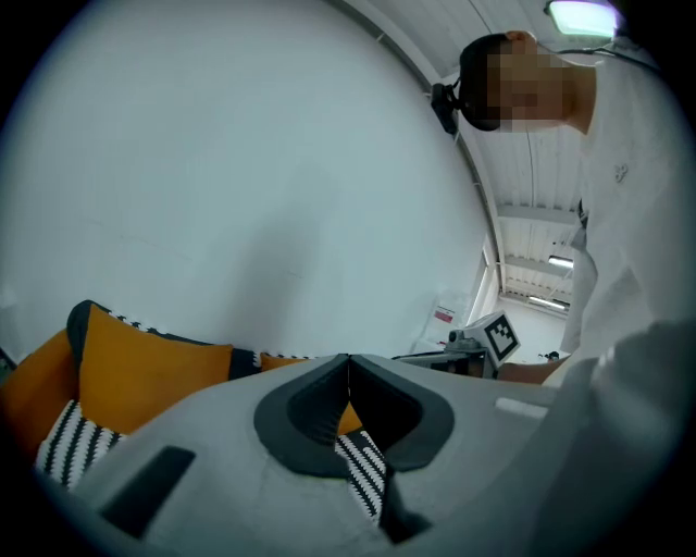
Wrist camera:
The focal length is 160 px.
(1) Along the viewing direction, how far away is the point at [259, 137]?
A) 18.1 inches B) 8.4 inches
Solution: A
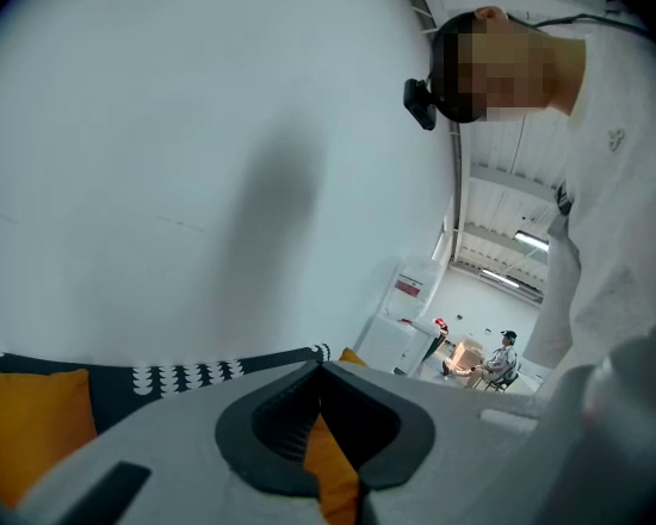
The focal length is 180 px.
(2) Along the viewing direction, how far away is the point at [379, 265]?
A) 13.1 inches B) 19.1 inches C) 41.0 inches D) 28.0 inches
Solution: C
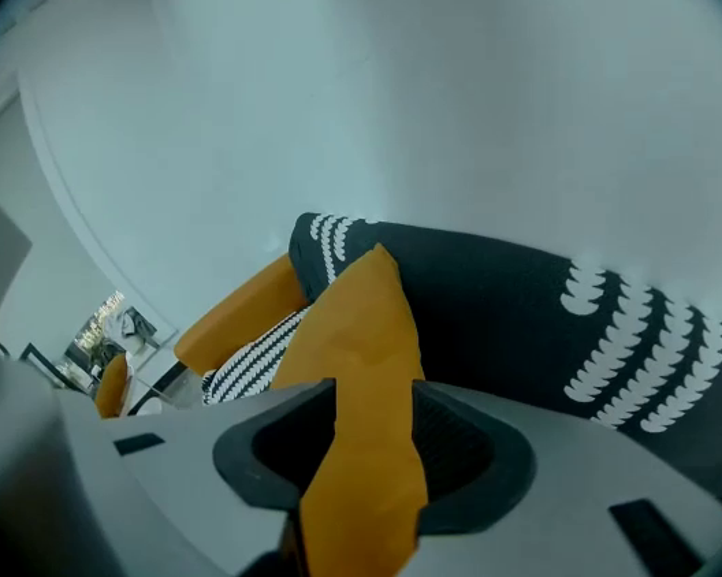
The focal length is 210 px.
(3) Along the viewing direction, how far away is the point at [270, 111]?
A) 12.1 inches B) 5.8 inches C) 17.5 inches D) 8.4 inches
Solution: C
